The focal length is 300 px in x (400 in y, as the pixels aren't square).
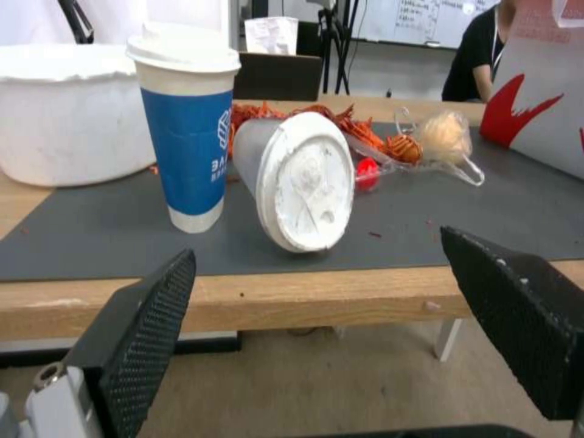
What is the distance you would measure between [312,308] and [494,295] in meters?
0.140

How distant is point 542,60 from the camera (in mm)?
454

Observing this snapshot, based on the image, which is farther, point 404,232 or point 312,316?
point 404,232

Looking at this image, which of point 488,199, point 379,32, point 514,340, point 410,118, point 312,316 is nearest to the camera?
point 514,340

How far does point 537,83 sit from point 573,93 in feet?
0.168

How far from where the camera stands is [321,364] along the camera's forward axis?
3.737 feet

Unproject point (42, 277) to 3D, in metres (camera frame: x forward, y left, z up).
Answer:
(0.217, 0.185, -0.031)

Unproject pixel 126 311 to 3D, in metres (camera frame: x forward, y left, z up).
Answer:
(0.079, 0.045, -0.018)

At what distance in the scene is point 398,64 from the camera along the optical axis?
2.832 m

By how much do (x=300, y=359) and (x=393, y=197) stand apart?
0.914m

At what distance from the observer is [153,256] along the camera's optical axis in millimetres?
241

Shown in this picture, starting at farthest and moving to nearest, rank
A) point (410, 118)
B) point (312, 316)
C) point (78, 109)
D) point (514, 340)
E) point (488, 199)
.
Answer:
point (410, 118)
point (488, 199)
point (78, 109)
point (312, 316)
point (514, 340)

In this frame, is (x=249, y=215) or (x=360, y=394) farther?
(x=360, y=394)

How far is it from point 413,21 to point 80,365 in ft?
9.809

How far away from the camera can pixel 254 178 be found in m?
0.235

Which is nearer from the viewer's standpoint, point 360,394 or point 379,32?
point 360,394

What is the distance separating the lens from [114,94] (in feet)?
0.951

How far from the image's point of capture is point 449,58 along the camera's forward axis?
9.363 ft

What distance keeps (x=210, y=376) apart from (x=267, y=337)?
0.254 metres

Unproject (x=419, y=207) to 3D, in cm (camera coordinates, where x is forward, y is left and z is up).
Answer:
(32.6, -14.3, 1.3)

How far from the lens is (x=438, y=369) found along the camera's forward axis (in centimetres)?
115.9

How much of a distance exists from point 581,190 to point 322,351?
0.932 meters

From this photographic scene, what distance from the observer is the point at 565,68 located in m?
0.428
